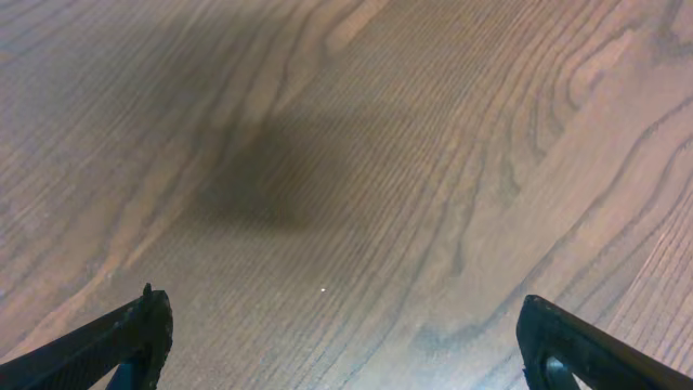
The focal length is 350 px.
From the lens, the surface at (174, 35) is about 292 mm away.
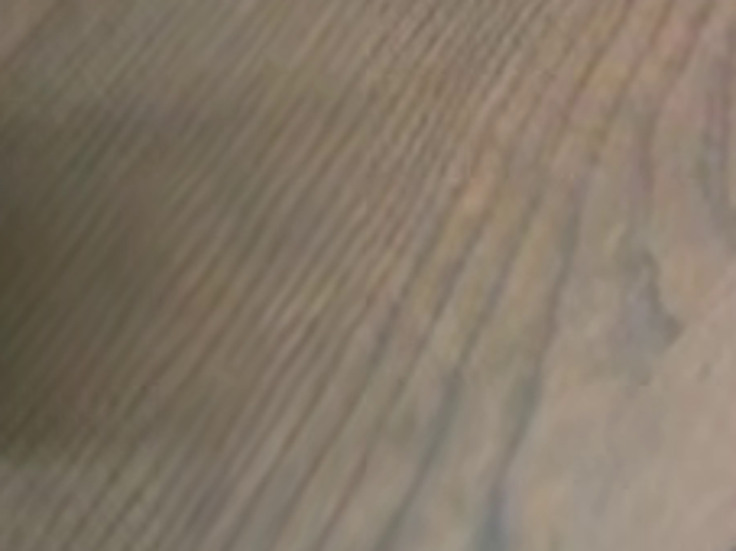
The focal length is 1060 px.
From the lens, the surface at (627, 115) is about 302 mm away.
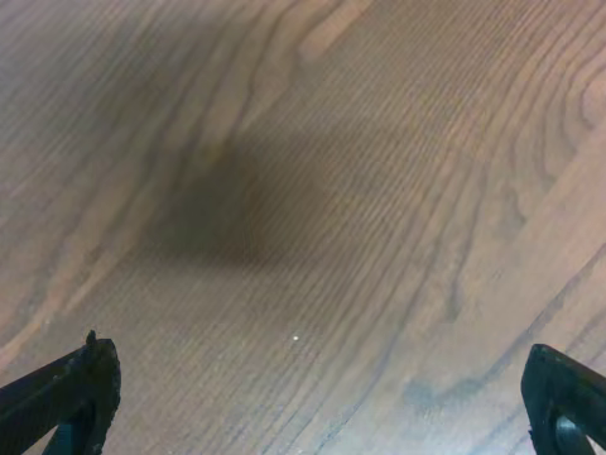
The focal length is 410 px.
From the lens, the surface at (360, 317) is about 246 mm away.
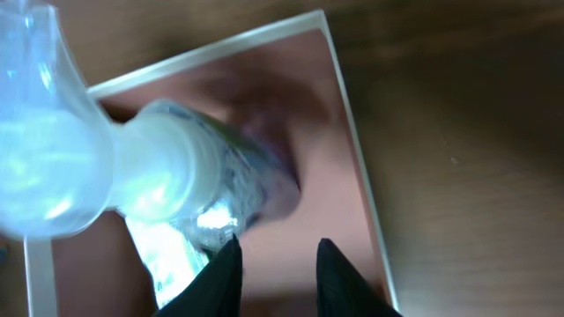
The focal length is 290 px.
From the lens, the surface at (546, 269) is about 173 mm away.
